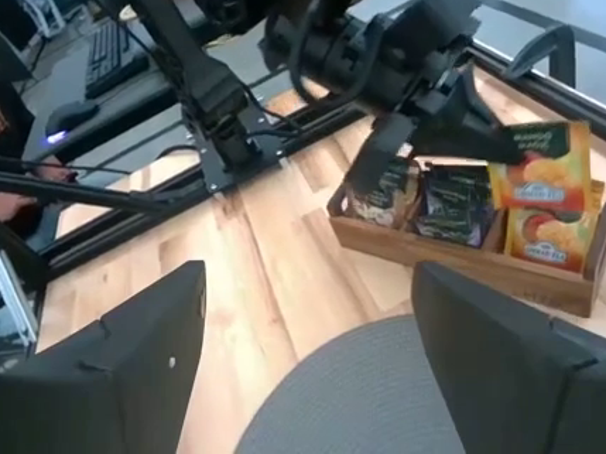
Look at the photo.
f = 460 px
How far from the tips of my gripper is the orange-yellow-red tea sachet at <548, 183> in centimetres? 29.9
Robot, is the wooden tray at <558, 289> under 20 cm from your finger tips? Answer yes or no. No.
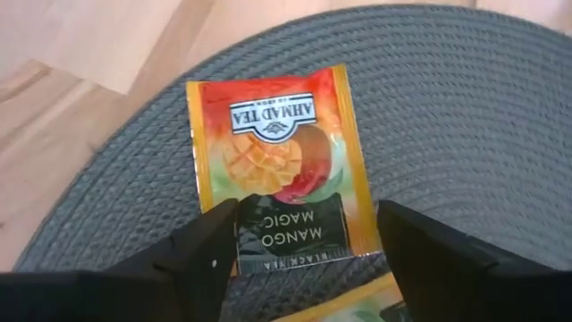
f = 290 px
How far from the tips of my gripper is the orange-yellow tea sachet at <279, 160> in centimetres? 2.3
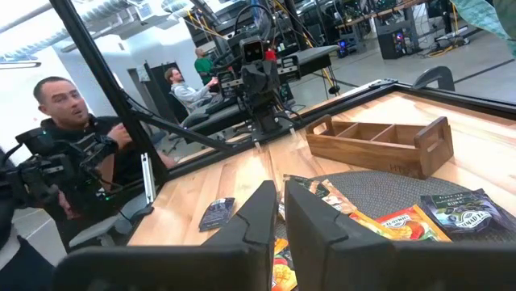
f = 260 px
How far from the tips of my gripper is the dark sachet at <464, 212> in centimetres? 27.2
